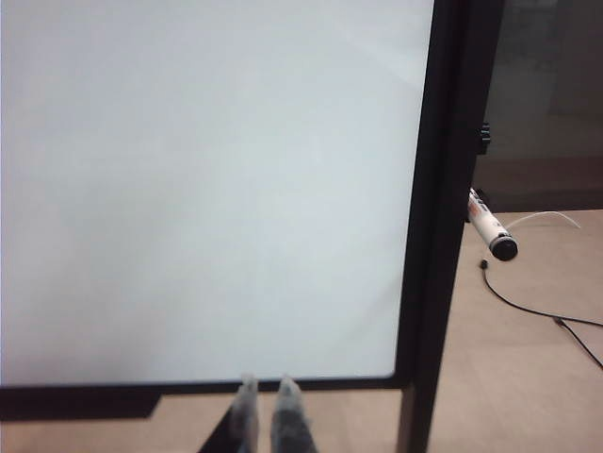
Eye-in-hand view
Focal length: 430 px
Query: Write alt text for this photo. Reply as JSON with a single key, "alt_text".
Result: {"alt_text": "A blank white panel in a black frame, with a white cylinder and a black cable to its right and gripper fingertips at the bottom."}
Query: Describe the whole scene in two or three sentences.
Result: A large, blank white panel with a thick black frame fills most of the view, with the gripper's two fingertips showing at the bottom edge. To the right of the frame, a white cylinder with a dark end sticks out, and a black cable lies across the tan floor. A dark, glassy-looking surface is in the background at the upper right.
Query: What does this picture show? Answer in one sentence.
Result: It shows a robot gripper's view of a black-framed white panel standing above a tan floor, with a white tube and a black cable off to the right.
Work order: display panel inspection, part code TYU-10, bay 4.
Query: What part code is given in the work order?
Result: The part code is TYU-10.
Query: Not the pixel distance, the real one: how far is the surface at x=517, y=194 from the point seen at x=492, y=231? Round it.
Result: 87 inches
